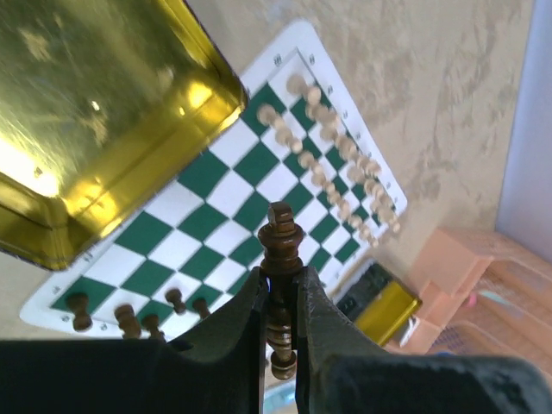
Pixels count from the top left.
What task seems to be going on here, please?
Setting up chess pieces
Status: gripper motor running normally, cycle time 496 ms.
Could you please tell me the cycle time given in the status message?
The cycle time given is 496 ms.
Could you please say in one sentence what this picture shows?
A gripper holds a dark brown chess piece above a green and white chessboard, with a shiny gold container beside it and light wooden pieces lined up along one side.
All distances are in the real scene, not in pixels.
The point at (268, 21) is how far from the point at (74, 269)? Tell me briefly.
Looks like 250mm.
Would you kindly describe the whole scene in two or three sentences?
A green and white chessboard lies on a mottled beige surface, with light wooden pieces along one side and some dark brown pieces at the opposite side. A shiny gold container covers part of the board at the left, and a pinkish-orange plastic container sits at the right. In the foreground, a dark gripper is holding a dark brown chess piece.
Between the point at pixel (66, 103) and the point at pixel (222, 233), what's the distance? Tell me briefly.
Around 176mm, point to point.
